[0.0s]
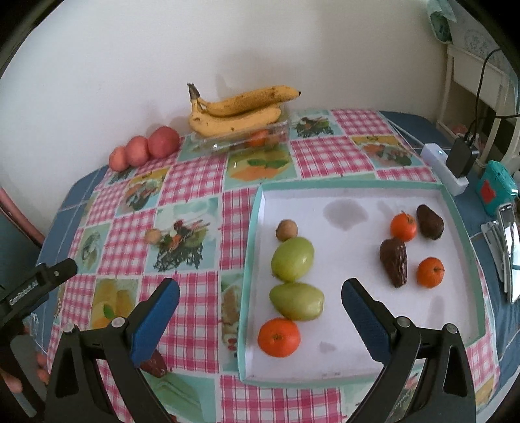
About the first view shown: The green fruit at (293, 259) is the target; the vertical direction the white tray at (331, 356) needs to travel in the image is up.
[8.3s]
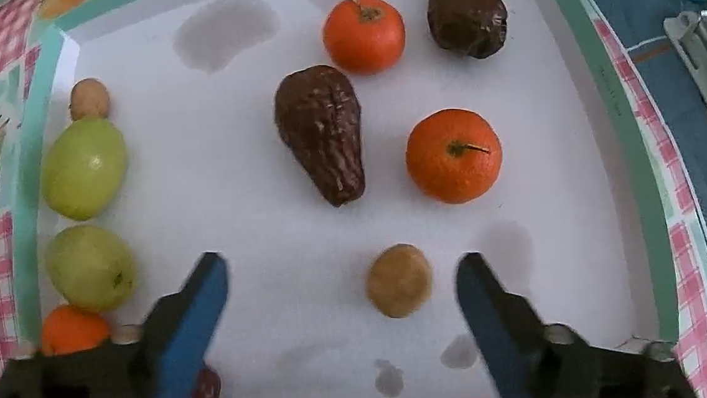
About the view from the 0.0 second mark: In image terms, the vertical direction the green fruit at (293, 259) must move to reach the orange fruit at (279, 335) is down.
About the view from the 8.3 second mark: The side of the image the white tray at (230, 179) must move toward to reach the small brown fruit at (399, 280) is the right.
